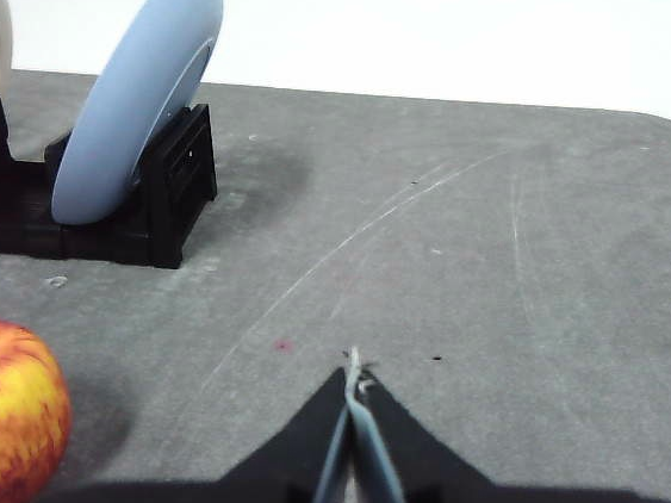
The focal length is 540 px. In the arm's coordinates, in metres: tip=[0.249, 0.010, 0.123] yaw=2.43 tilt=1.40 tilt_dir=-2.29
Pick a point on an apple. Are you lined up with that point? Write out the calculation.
Apple: pixel (17, 409)
Spot straight below the gripper: below the picture
Gap right in the picture ≈ -0.116 m
Gap up in the picture ≈ 0.039 m
Picture right, in the arm's axes = (cos(yaw), sin(yaw)) = (cos(2.43), sin(2.43)) = (-0.757, 0.653)
Picture up, in the arm's axes = (-sin(yaw), cos(yaw)) = (-0.653, -0.757)
Move = gap right · picture right + gap up · picture up = -0.116 · (-0.757, 0.653) + 0.039 · (-0.653, -0.757) = (0.062, -0.105) m
Target = tip + move = (0.249, 0.010) + (0.062, -0.105) = (0.311, -0.095) m
Length of the move = √(0.062² + (-0.105)²) = 0.122 m
Lined up (within 0.02 m)? 0.122 ≥ 0.02, so no
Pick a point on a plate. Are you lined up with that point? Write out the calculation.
Plate: pixel (149, 79)
Spot straight below the gripper: below the picture
Gap right in the picture ≈ -0.112 m
Gap up in the picture ≈ 0.199 m
Picture right, in the arm's axes = (cos(yaw), sin(yaw)) = (cos(2.43), sin(2.43)) = (-0.757, 0.653)
Picture up, in the arm's axes = (-sin(yaw), cos(yaw)) = (-0.653, -0.757)
Move = gap right · picture right + gap up · picture up = -0.112 · (-0.757, 0.653) + 0.199 · (-0.653, -0.757) = (-0.045, -0.224) m
Target = tip + move = (0.249, 0.010) + (-0.045, -0.224) = (0.204, -0.214) m
Length of the move = √((-0.045)² + (-0.224)²) = 0.228 m
Lined up (within 0.02 m)? 0.228 ≥ 0.02, so no
